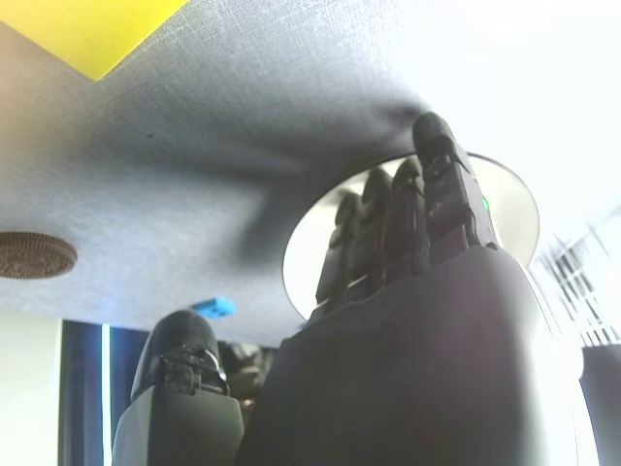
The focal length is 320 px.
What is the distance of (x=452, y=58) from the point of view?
0.476ft

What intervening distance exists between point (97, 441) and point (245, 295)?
366 mm

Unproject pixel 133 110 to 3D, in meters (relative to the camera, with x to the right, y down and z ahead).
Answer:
(-0.082, -0.057, 0.131)

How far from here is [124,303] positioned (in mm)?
264

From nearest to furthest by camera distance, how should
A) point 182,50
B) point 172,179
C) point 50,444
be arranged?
point 182,50 → point 172,179 → point 50,444

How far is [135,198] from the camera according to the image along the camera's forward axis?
0.558ft

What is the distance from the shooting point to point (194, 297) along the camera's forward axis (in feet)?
0.938

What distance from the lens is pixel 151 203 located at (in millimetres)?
175

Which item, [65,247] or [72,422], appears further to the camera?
[72,422]

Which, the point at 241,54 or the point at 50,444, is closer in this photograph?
the point at 241,54

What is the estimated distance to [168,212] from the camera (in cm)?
18.3

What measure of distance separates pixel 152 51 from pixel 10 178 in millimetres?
96

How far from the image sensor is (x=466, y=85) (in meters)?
0.159

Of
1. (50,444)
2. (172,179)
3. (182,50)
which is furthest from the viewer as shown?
(50,444)

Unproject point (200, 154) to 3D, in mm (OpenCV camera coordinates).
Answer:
(-65, -46, 157)

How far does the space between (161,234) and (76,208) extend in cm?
4.4

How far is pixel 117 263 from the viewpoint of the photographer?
8.37 inches

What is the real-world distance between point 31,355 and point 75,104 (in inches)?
18.36

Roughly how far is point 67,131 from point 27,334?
449 mm

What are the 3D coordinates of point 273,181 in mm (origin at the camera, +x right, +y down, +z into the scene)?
(-33, -38, 180)

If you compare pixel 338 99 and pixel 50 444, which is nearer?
pixel 338 99

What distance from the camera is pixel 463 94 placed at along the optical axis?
0.530 ft

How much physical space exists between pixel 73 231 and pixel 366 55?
18.3 cm
